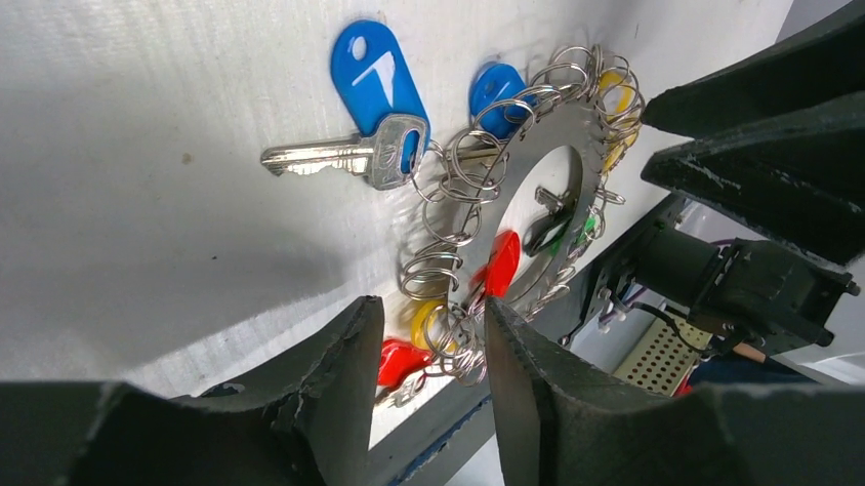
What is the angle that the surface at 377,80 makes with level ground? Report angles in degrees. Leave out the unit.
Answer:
2
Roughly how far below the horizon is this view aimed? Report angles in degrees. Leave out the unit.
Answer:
35
